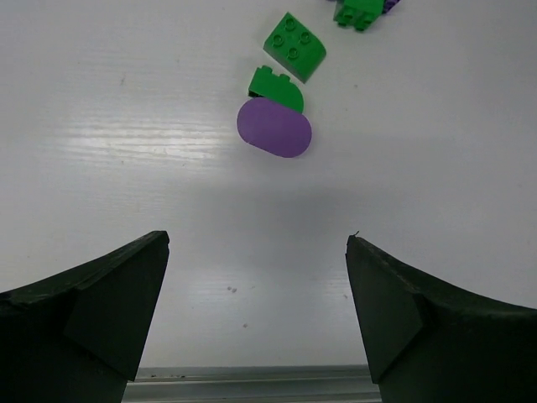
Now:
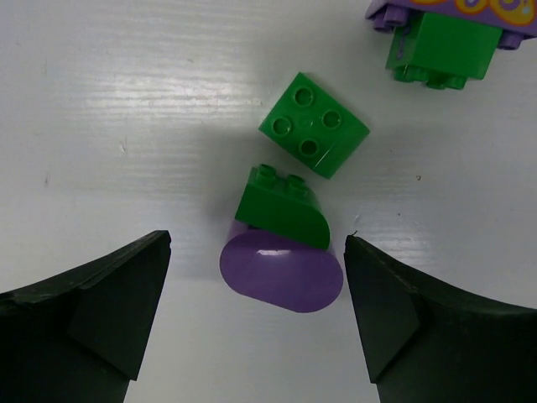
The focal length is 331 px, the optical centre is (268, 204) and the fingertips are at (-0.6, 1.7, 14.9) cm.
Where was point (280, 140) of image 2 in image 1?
[277, 47]
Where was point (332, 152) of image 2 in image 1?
[306, 60]
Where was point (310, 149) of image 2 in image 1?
[293, 53]
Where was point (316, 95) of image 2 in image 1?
[296, 23]
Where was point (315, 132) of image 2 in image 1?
[296, 44]
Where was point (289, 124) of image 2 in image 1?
[282, 38]
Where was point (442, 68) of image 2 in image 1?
[362, 8]
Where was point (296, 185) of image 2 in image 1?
[286, 79]
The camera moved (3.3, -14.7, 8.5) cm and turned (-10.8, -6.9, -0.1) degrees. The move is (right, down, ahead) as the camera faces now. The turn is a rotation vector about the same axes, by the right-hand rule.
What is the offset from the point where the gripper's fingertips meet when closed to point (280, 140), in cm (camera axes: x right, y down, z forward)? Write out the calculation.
In image 1: (277, 47)
Lens distortion: small
Corrected for the turn = (277, 47) rotated by (10.8, 6.9, 0.1) degrees = (321, -41)
Disparity in y = -41 − 140 = -181 px
Pixels from centre = -41 − 204 = -245 px
Depth = (focal length × move down − pixels from centre × move ahead) / disparity = (331 × (-14.7) − (-245) × 8.5) / (-181) = (-4865.7 − (-2082.5)) / (-181) = -2783.2 / (-181) = 15.4 cm
Right of the camera = (x − centre x) × depth / focal length = (280 − 268) × 15.4 / 331 = 0.6 cm
Down from the camera = (y − centre y) × depth / focal length = (140 − 204) × 15.4 / 331 = -3.0 cm
From the fingertips = (right, down, depth) − fingertips = (0.6, -3.0, 15.4) − (-0.6, 1.7, 14.9) = (1.2, -4.7, 0.5) cm
Between the fingers? no
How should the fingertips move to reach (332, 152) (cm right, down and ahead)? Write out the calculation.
In image 1: (306, 60)
Lens distortion: small
Corrected for the turn = (306, 60) rotated by (10.8, 6.9, 0.1) degrees = (354, -26)
Disparity in y = -26 − 152 = -178 px
Pixels from centre = -26 − 204 = -230 px
Depth = (focal length × move down − pixels from centre × move ahead) / disparity = (331 × (-14.7) − (-230) × 8.5) / (-178) = (-4865.7 − (-1955)) / (-178) = -2910.7 / (-178) = 16.4 cm
Right of the camera = (x − centre x) × depth / focal length = (332 − 268) × 16.4 / 331 = 3.2 cm
Down from the camera = (y − centre y) × depth / focal length = (152 − 204) × 16.4 / 331 = -2.6 cm
From the fingertips = (right, down, depth) − fingertips = (3.2, -2.6, 16.4) − (-0.6, 1.7, 14.9) = (3.8, -4.3, 1.5) cm
Between the fingers? no
